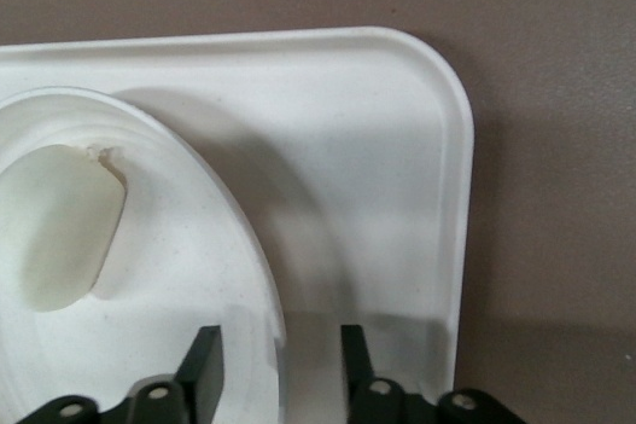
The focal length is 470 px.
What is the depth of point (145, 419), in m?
0.104
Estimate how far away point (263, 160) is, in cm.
18.0
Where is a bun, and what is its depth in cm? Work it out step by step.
Position in the image: (48, 226)
Edges: (13, 297), (79, 148)
Size in the image = √((79 - 13)² + (297 - 148)²) = 163 px
True size ≈ 6.2 cm
Distance = focal length · true size / size in the image = 470 · 6.2 / 163 = 17.9 cm
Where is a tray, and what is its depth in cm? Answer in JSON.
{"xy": [367, 154], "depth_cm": 16.3}
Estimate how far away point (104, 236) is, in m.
0.195
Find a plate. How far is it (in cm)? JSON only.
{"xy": [186, 286], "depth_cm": 19.7}
